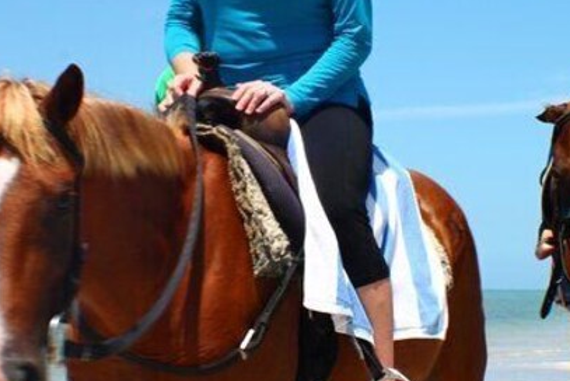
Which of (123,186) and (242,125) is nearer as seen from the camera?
(123,186)

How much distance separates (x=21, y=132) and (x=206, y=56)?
4.12ft

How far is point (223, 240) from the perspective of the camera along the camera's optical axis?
163 inches

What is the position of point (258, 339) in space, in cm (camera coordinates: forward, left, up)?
(407, 8, -42)

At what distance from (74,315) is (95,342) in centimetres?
17

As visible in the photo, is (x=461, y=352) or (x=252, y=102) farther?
(x=461, y=352)

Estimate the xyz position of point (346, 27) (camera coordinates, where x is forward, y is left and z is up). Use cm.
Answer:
(459, -20, 52)

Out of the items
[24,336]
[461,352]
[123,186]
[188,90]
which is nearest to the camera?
[24,336]

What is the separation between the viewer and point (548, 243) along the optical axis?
7564mm

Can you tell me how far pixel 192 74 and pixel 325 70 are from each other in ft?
1.39

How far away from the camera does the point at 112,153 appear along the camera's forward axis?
147 inches

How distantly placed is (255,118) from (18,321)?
1.50m

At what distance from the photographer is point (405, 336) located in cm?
490

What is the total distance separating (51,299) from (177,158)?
900mm

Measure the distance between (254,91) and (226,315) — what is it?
75cm

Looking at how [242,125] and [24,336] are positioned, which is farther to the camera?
[242,125]

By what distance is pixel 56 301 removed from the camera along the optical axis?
10.9 feet

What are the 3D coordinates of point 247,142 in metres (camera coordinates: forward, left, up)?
(4.38, 0.12, 0.15)

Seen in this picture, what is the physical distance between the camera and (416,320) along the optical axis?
195 inches

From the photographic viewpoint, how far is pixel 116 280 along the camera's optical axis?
3835 mm

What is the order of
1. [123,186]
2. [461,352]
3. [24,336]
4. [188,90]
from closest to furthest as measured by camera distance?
[24,336] < [123,186] < [188,90] < [461,352]

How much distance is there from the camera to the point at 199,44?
479cm

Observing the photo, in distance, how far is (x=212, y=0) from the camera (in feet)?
15.3
